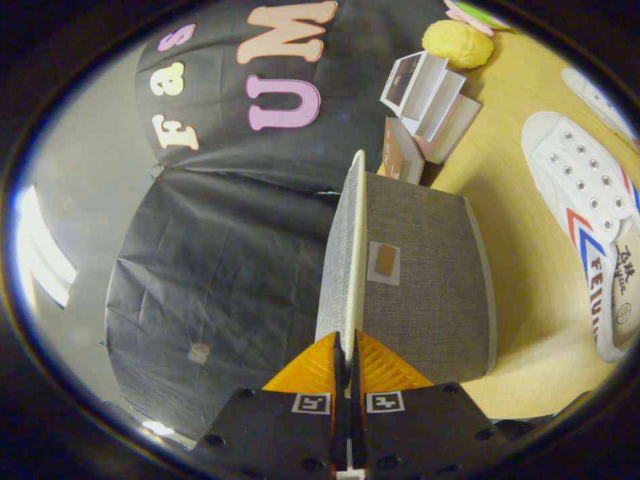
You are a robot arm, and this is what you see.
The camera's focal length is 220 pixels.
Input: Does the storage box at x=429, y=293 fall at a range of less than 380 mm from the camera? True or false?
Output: True
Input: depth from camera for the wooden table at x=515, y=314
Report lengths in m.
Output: Approximately 0.145 m.
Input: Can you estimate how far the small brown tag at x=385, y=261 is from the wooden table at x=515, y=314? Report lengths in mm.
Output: Looks like 164 mm.
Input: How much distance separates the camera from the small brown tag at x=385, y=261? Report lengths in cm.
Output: That's 17.4 cm.
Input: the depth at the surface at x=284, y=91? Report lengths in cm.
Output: 66.2 cm.
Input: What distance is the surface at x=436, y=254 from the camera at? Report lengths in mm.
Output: Looks like 186 mm.
